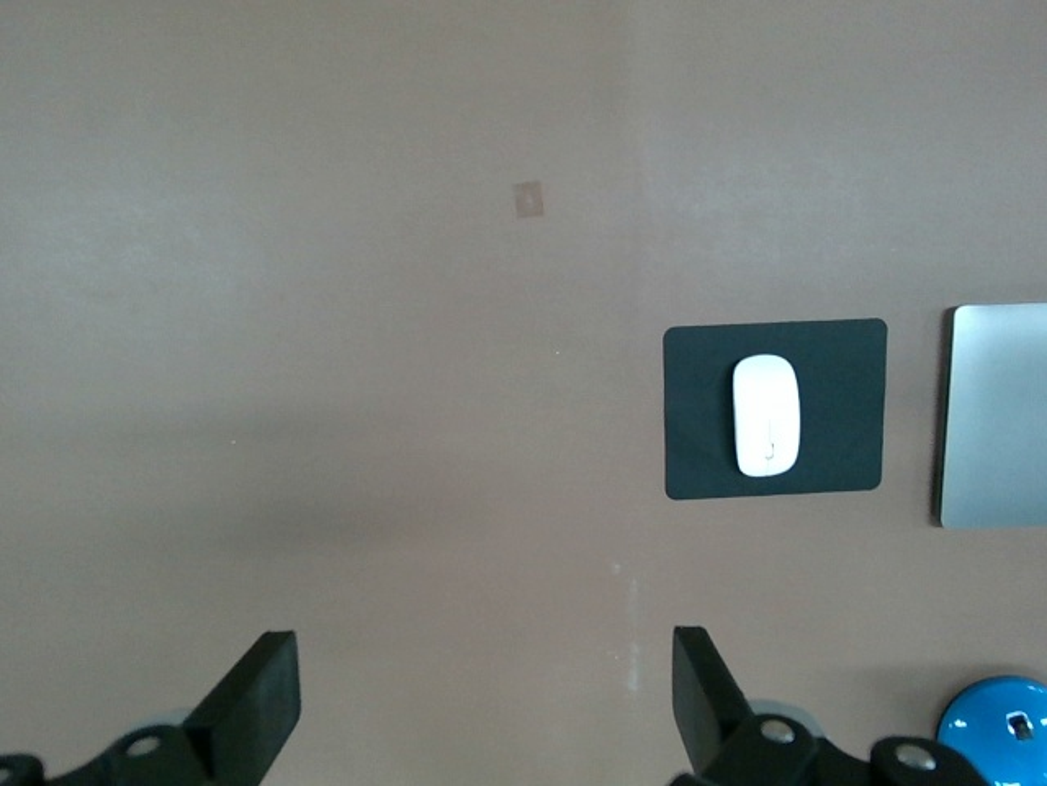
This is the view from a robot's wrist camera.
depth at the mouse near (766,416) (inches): 22.4
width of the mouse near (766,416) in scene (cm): 5.9
